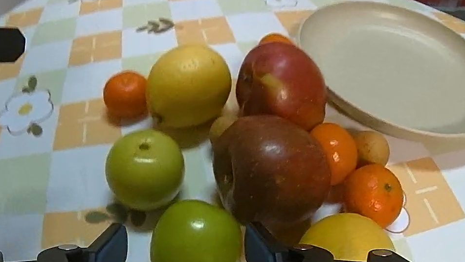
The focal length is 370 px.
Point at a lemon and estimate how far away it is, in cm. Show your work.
Location: (188, 86)
Edge pixels: (145, 94), (232, 79)
Span in the image = sqrt((232 - 145)**2 + (94 - 79)**2) = 88 px
True span ~ 6.0 cm
Depth = focal length * true span / span in the image = 370 * 6.0 / 88 = 25.2 cm
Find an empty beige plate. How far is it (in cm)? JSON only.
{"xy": [398, 66], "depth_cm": 28.9}
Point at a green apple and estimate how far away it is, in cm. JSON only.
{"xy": [195, 245], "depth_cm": 15.9}
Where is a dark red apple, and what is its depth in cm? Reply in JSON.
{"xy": [271, 170], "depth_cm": 17.2}
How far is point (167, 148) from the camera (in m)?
0.21
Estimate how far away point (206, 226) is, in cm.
16.4
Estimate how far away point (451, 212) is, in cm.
19.4
